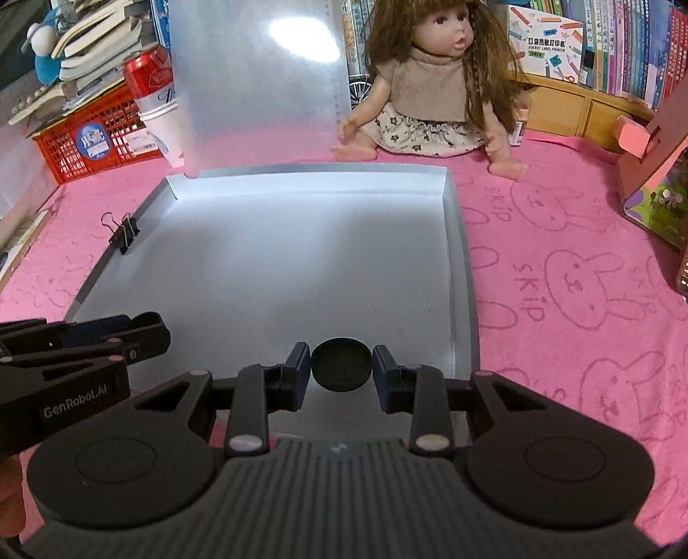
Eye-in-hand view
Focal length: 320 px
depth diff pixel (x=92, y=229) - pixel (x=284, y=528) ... 0.30 m
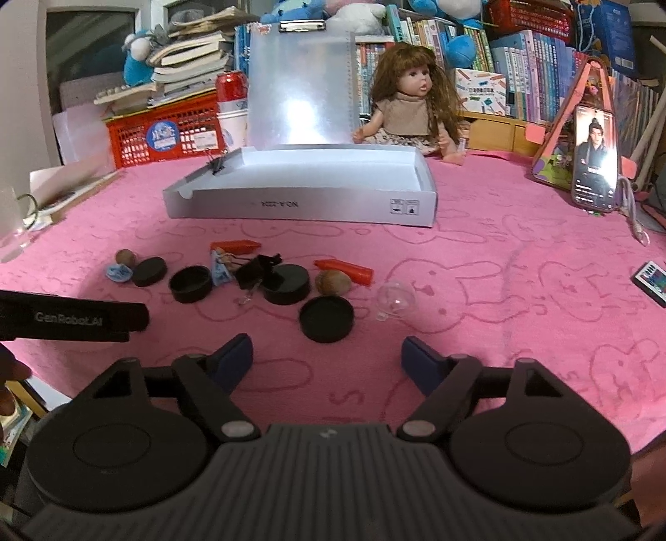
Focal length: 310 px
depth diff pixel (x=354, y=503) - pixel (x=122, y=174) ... -0.56 m
